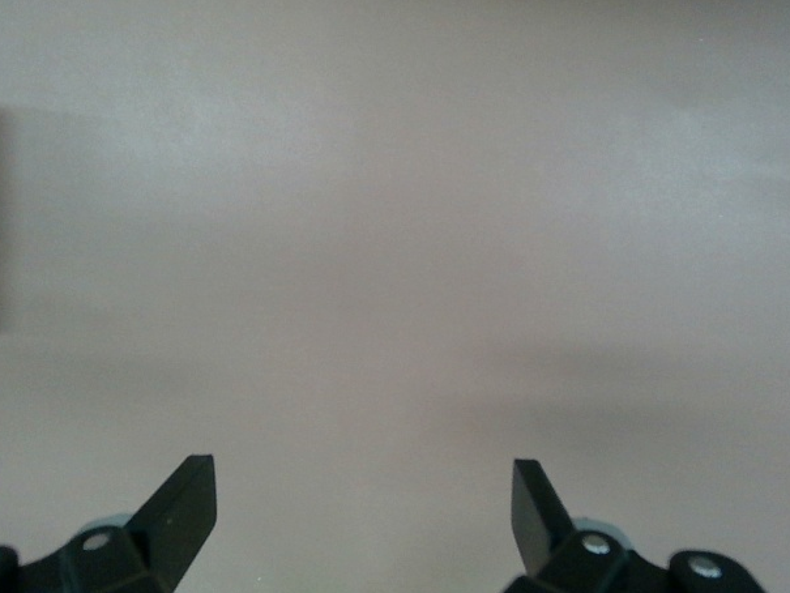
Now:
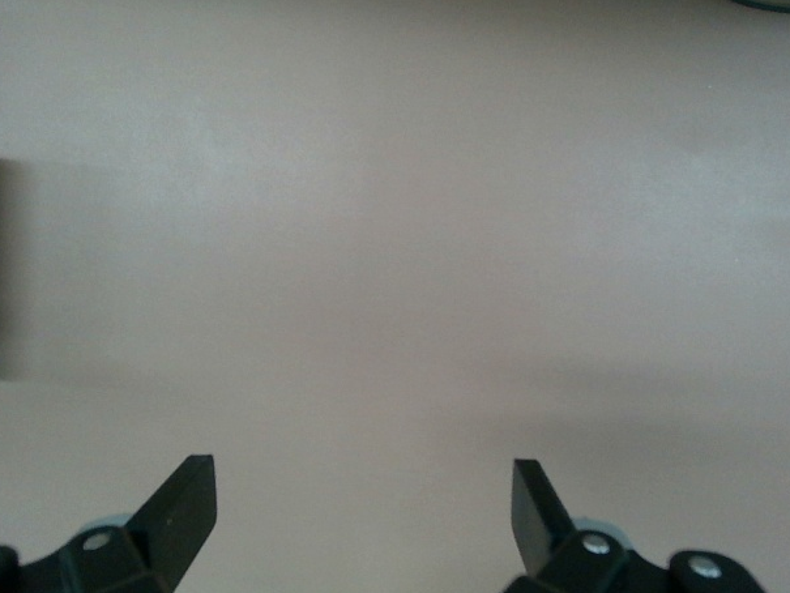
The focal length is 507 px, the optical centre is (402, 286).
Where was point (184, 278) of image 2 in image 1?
[171, 230]
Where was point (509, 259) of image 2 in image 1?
[498, 212]
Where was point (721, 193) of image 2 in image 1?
[708, 149]
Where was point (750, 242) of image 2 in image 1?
[734, 198]
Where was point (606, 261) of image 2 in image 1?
[593, 216]
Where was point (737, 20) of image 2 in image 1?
out of view
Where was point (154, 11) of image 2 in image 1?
out of view
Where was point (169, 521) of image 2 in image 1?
on the gripper
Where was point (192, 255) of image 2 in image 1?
[179, 206]
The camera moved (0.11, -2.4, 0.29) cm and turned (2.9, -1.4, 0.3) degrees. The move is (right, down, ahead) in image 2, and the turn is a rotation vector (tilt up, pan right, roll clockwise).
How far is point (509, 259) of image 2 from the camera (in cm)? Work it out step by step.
In image 1: (498, 212)
Lens distortion: small
Without the rotation = (498, 212) rotated by (-2.9, 1.4, -0.3) degrees = (510, 237)
Shift in y = 237 − 259 = -22 px
Pixels from centre = 237 − 286 = -49 px
Depth = (focal length × move down − pixels from centre × move ahead) ÷ shift = (507 × (-2.4) − (-49) × 0.29) ÷ (-22) = (-1216.8 − (-14.21)) ÷ (-22) = -1202.59 ÷ (-22) = 54.7 cm
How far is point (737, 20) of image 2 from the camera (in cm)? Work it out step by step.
In image 1: out of view, so can't triangulate
Estimated depth ≈ 53.6 cm
